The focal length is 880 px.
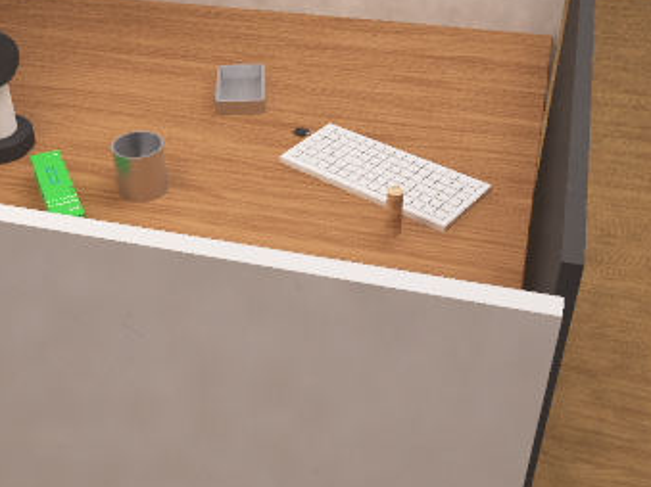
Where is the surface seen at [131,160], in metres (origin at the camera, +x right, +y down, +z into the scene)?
(-0.283, -0.122, 1.270)

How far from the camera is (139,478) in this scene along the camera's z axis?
852 mm

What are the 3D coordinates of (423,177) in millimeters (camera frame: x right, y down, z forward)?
(146, -99, 1344)

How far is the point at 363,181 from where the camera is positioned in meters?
1.335

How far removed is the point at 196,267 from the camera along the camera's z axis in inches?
26.03

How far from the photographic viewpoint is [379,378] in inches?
26.93

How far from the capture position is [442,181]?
1.336 metres

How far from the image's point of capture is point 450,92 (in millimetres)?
1587

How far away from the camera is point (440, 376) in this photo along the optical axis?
26.24 inches

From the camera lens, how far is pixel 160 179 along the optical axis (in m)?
1.312

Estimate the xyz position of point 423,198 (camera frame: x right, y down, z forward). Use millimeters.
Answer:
(141, -66, 1301)

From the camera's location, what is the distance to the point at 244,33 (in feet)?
5.868
